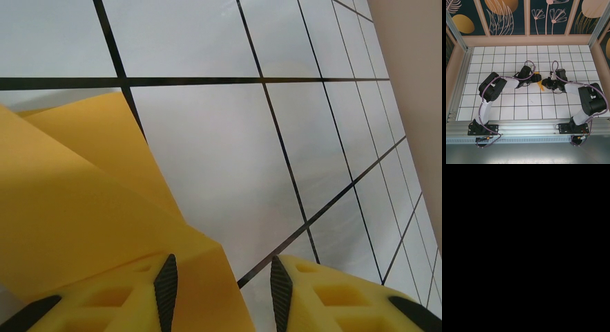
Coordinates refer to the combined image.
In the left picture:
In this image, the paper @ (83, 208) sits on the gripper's left.
